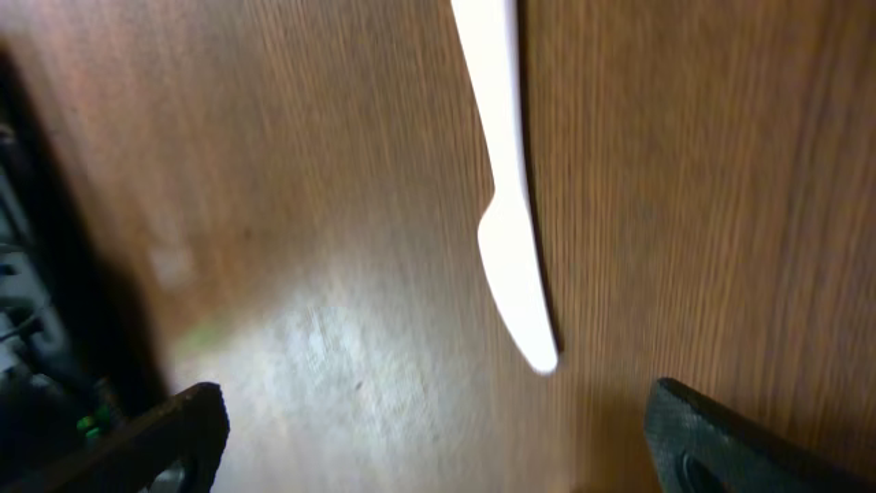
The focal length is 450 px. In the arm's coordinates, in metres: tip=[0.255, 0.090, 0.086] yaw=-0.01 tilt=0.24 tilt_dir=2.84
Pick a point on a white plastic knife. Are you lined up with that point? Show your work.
White plastic knife: at (503, 212)
Going straight down, the gripper lands at: (491, 243)
Offset right in the picture: about 0.004 m
Offset up in the picture: about 0.013 m
Picture right, in the arm's axes = (cos(yaw), sin(yaw)) = (cos(-0.01), sin(-0.01)) = (1.000, -0.010)
Picture up, in the arm's axes = (-sin(yaw), cos(yaw)) = (0.010, 1.000)
Move = offset right * picture right + offset up * picture up = 0.004 * (1.000, -0.010) + 0.013 * (0.010, 1.000) = (0.004, 0.013) m
New position = tip + move = (0.255, 0.090) + (0.004, 0.013) = (0.259, 0.103) m
Length of the move = sqrt(0.004^2 + 0.013^2) = 0.014 m
Lined up (within 0.02 m)? 0.014 < 0.02, so yes
